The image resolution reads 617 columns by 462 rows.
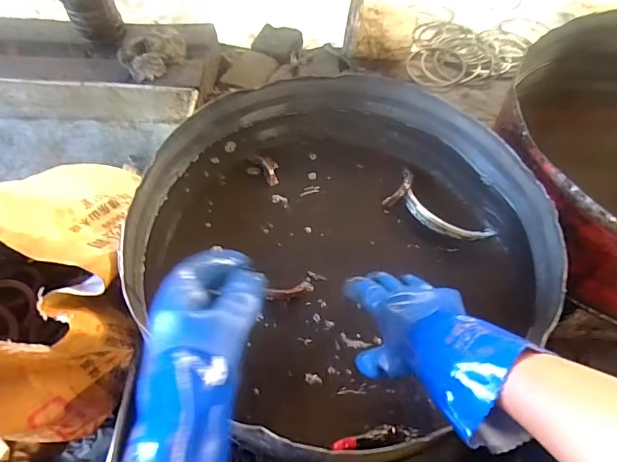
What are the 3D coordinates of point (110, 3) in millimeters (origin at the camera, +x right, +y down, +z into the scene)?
(-483, -554, 1108)

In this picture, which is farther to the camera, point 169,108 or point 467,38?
point 467,38

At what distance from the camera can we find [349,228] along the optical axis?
2.252 feet

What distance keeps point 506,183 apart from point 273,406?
46.9 cm

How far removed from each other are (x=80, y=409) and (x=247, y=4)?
1.35m

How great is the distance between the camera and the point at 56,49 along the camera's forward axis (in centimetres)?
120.4

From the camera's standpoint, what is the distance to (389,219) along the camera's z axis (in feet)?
2.28

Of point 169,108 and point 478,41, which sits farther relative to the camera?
point 478,41

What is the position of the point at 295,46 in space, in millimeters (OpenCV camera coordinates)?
(-36, -524, 1292)

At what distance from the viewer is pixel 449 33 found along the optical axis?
141.3 cm

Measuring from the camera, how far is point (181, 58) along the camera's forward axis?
3.677 ft

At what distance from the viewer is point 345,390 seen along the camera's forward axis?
56.0 centimetres

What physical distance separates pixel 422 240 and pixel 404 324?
23.0 centimetres

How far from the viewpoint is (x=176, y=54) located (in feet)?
3.71

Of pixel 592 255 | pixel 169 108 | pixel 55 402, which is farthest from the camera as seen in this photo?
pixel 169 108

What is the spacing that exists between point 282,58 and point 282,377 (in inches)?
39.21

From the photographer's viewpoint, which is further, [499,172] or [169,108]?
[169,108]

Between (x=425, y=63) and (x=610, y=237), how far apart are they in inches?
34.73

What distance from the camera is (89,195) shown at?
26.02 inches

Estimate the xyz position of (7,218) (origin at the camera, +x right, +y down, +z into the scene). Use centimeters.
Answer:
(-38.6, -1.6, 58.4)

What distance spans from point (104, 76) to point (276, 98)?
54.0 centimetres

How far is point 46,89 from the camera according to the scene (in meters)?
0.93

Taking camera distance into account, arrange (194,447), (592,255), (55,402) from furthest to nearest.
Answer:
1. (592,255)
2. (55,402)
3. (194,447)
